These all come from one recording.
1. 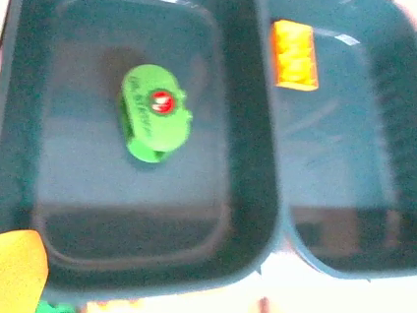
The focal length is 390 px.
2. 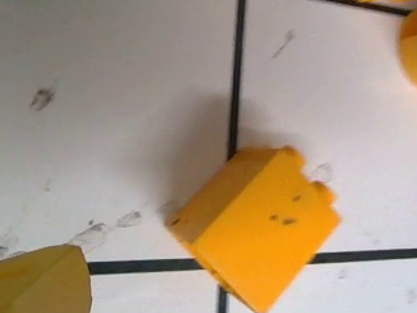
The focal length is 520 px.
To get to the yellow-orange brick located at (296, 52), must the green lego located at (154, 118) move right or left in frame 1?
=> Right
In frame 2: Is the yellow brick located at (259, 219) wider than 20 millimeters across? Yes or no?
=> Yes
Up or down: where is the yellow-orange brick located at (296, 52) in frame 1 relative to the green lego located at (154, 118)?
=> Up
